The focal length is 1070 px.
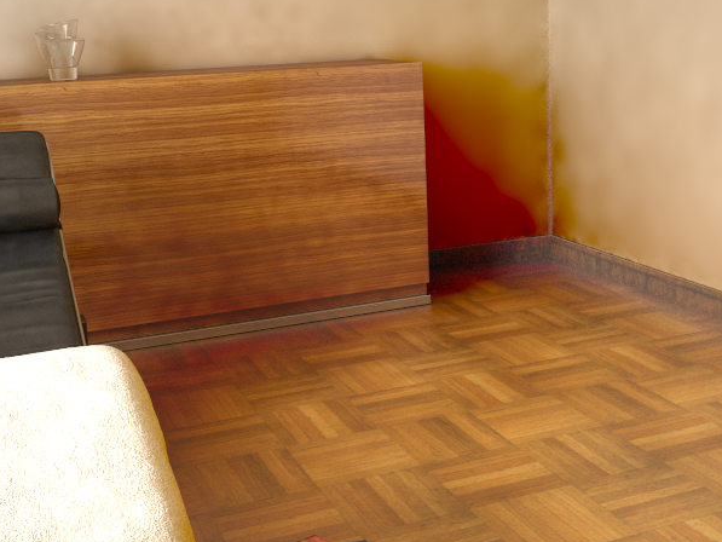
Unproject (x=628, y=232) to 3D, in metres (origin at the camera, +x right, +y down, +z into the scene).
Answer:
(1.03, -0.15, 4.09)

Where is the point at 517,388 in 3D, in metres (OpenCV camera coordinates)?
(0.45, 0.34, 3.09)

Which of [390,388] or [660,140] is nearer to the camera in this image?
[390,388]

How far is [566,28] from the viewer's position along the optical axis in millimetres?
4291

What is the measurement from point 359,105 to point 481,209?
974mm

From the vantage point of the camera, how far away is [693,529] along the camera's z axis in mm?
2239

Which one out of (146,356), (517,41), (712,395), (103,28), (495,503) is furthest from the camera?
(517,41)

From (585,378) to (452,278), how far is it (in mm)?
1264

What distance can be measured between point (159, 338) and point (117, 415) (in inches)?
75.9

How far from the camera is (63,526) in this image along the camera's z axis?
1.55 m

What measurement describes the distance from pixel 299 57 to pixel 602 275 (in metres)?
1.49

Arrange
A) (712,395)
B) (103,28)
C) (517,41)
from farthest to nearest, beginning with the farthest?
(517,41) > (103,28) > (712,395)

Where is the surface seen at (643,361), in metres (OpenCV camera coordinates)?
(0.87, 0.28, 3.26)

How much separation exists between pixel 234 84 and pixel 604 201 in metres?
1.58

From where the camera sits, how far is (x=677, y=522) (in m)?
2.27

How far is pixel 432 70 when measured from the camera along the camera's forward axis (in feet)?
14.0

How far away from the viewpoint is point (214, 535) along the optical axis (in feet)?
7.64

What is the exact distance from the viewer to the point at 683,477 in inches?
97.5

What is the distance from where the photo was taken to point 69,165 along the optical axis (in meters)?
3.41

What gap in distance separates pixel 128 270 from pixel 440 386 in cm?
113

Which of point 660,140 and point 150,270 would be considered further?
point 660,140

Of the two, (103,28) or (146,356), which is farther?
(103,28)

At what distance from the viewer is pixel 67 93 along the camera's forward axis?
3357 millimetres
